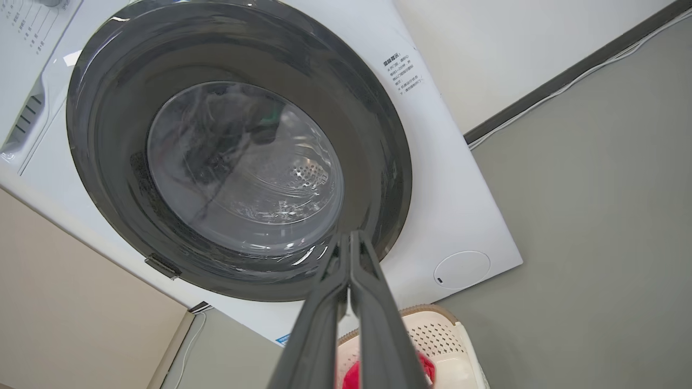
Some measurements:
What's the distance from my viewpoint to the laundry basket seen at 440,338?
The depth is 41.9 cm.
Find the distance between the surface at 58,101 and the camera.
31.9 cm or so.
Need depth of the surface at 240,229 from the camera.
It's about 48.2 cm away.
